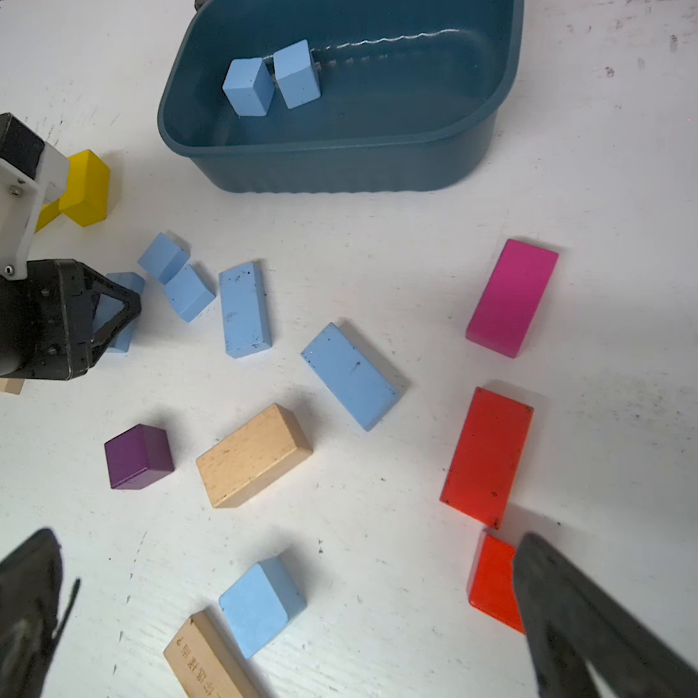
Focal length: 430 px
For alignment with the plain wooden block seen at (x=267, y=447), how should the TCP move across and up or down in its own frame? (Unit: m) left by 0.013 meters, then down by 0.086 meters
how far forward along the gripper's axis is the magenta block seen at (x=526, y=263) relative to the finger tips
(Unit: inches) roughly 6.8 inches
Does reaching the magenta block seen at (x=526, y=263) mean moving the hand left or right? right
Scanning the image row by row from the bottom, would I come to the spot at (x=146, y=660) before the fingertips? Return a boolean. true
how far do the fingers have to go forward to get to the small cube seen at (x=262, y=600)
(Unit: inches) roughly 2.9 inches
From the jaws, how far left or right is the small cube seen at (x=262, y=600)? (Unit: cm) left by 1.4 centimeters
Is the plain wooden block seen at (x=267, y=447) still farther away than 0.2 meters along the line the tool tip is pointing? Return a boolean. false
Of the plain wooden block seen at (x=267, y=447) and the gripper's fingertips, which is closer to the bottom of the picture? the gripper's fingertips
